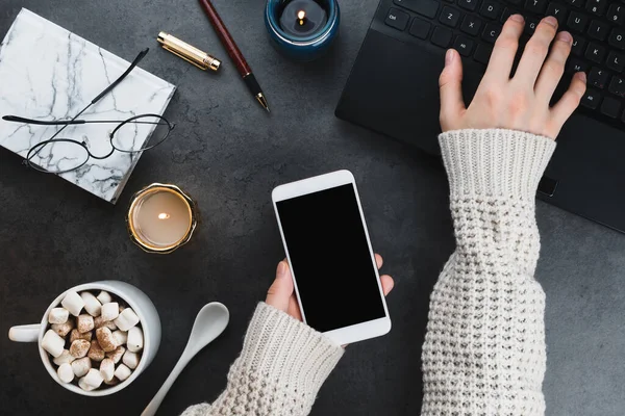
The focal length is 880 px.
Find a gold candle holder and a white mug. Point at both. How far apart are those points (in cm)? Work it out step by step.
Gold candle holder: at (161, 218), depth ≈ 74.2 cm
White mug: at (132, 303), depth ≈ 68.7 cm
Gap across the image ≈ 6.7 cm
Depth gap = 74.2 − 68.7 = 5.5 cm
Total distance = √(gap across the image² + depth gap²) = √(6.7² + 5.5²) = 8.7 cm
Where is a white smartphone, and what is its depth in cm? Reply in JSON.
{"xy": [332, 256], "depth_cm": 72.1}
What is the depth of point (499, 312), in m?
0.684
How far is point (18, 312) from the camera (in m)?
0.775
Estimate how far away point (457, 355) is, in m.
0.688
